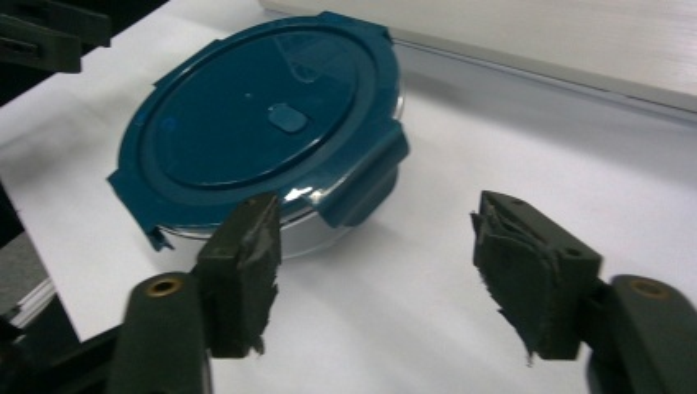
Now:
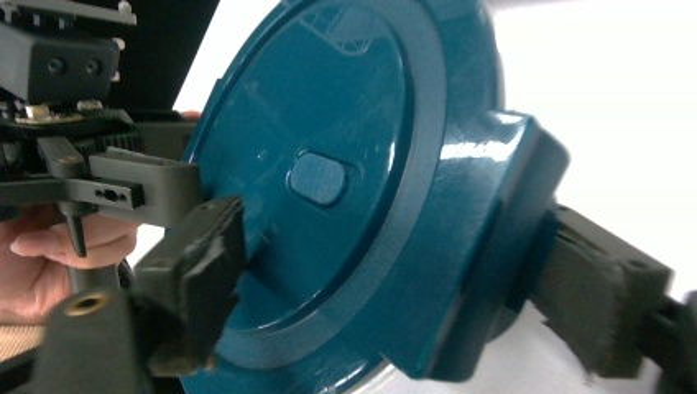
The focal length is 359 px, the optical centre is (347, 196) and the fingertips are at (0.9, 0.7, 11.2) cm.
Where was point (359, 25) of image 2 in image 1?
[320, 57]
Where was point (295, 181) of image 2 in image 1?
[271, 115]
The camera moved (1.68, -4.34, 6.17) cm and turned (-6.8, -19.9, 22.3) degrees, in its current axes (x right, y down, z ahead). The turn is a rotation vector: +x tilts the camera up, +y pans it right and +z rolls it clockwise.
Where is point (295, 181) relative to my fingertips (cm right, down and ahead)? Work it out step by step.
In image 1: (271, 115)
Lens distortion: small
Corrected for the turn = (271, 115) rotated by (6.8, 19.9, -22.3) degrees = (360, 84)
Shift in y = 84 − 181 = -97 px
Pixels from centre = 84 − 196 = -112 px
Depth = (focal length × move down − pixels from centre × move ahead) ÷ shift = (359 × (-4.34) − (-112) × 6.17) ÷ (-97) = (-1558.06 − (-691.04)) ÷ (-97) = -867.02 ÷ (-97) = 8.9 cm
Right of the camera = (x − centre x) × depth ÷ focal length = (295 − 347) × 8.9 ÷ 359 = -1.3 cm
Down from the camera = (y − centre y) × depth ÷ focal length = (181 − 196) × 8.9 ÷ 359 = -0.4 cm
From the fingertips = (right, down, depth) − fingertips = (-1.3, -0.4, 8.9) − (0.9, 0.7, 11.2) = (-2.2, -1.1, -2.3) cm
Is that point where the fingertips would close? maybe
